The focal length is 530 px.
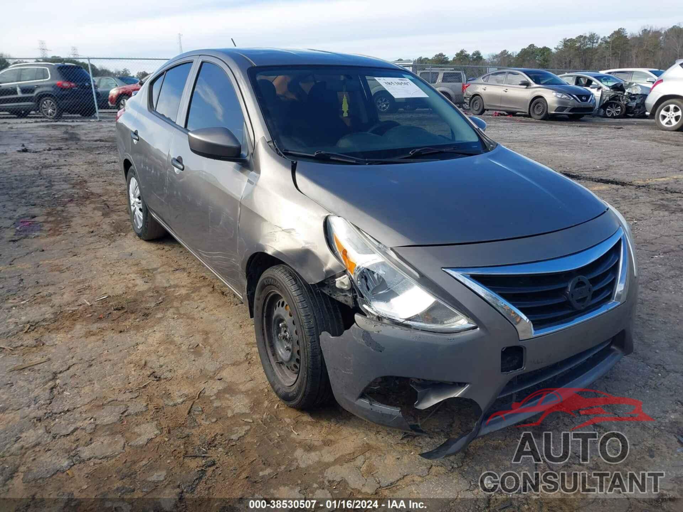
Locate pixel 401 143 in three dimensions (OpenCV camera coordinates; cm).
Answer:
(35, -65, 306)

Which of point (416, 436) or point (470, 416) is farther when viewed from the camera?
point (416, 436)

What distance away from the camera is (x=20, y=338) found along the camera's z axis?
3.31 metres

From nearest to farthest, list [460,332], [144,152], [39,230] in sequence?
[460,332] → [144,152] → [39,230]

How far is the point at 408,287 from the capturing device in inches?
81.3

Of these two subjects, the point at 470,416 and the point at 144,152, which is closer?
the point at 470,416

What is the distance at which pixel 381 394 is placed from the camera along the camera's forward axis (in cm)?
216

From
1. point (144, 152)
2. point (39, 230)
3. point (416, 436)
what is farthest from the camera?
point (39, 230)

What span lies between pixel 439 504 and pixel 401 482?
0.18m

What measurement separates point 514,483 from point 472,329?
0.76 m

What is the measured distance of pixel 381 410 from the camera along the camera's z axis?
2150 mm

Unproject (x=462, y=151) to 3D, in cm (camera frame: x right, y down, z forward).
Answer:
(72, -62, 314)

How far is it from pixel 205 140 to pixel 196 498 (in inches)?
67.8

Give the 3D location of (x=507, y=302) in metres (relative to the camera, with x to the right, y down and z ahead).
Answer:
(0.64, 0.18, 2.05)

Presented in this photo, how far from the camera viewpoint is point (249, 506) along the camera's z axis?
2.09m

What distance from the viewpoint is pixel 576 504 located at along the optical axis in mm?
2115

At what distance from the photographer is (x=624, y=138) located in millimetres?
12289

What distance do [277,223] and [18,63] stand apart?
18.3m

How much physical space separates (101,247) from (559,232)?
412 cm

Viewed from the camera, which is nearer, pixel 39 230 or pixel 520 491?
pixel 520 491

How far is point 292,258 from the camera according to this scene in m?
2.40

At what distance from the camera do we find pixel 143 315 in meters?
3.65

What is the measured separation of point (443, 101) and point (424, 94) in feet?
0.54
